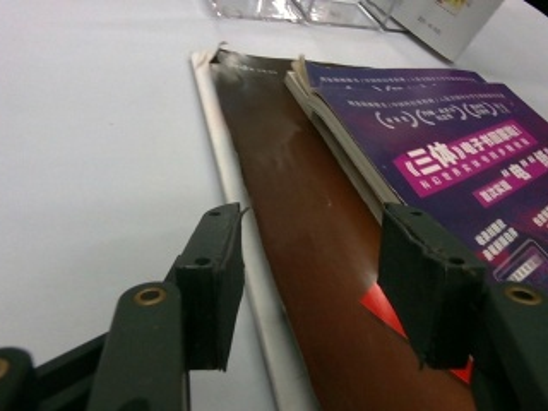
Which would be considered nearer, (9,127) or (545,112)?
(9,127)

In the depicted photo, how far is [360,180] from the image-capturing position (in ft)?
0.619

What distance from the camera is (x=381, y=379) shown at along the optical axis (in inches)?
5.20

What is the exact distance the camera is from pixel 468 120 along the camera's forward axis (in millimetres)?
232

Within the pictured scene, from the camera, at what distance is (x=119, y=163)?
0.562 feet

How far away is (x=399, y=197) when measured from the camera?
0.164 meters

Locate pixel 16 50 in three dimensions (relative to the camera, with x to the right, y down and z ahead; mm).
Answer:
(-141, -85, 206)

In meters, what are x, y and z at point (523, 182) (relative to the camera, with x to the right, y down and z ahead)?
(0.140, -0.013, 0.204)

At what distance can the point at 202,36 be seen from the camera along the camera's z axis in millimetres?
262

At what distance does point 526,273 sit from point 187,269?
15.5 centimetres

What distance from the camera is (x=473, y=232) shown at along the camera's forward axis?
0.544 ft

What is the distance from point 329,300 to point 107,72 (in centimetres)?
17.4

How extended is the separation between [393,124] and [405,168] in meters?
0.038

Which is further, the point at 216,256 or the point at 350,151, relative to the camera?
the point at 350,151

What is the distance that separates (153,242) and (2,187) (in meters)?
0.064

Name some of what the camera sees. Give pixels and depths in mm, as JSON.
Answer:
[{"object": "brown magazine", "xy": [322, 283], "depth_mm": 152}]

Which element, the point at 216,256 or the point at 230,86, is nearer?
the point at 216,256

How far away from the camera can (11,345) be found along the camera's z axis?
11.6cm
